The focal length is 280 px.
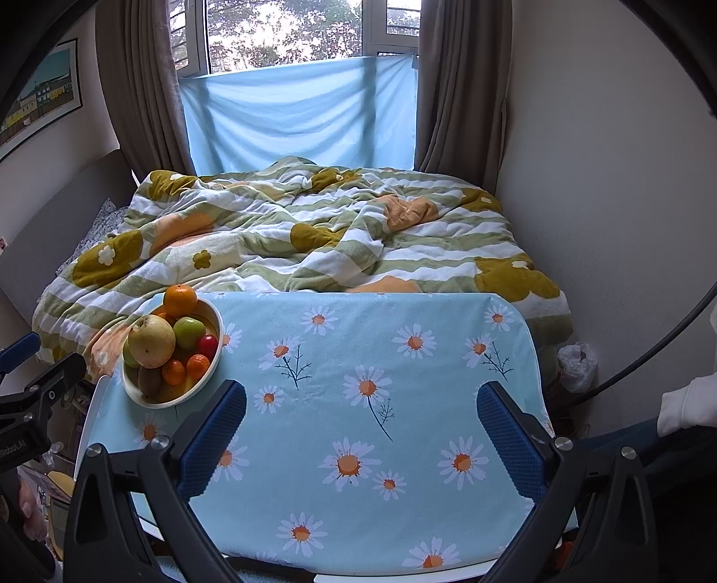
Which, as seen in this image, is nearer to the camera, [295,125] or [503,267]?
[503,267]

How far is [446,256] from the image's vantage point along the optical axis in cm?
78.7

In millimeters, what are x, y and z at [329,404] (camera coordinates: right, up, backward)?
(-37, -122, -327)

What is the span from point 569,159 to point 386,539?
109.6 cm

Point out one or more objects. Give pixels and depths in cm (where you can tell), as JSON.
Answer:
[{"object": "table", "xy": [403, 372], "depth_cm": 35.5}, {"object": "orange", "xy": [180, 301], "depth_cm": 35.2}, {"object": "cream bowl", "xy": [214, 368], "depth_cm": 32.0}, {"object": "white sleeve", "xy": [686, 404]}, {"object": "big yellow pear", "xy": [151, 342], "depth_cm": 27.4}, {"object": "wall", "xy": [605, 180]}]

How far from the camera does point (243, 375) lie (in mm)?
350

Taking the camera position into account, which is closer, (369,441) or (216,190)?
(369,441)

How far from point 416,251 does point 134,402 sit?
2.618 feet

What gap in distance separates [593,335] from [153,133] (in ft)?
6.918

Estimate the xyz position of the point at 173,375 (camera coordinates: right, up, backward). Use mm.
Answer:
(-256, -95, -309)

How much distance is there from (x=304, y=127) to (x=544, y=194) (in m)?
1.223

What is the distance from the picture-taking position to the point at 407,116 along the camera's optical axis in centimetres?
121.6

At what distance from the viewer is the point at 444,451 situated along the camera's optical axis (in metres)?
0.283

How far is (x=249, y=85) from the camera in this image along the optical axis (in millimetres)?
1022

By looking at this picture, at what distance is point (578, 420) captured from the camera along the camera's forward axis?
1.968ft

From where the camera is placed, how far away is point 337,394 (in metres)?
0.336

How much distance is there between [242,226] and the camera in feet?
2.910
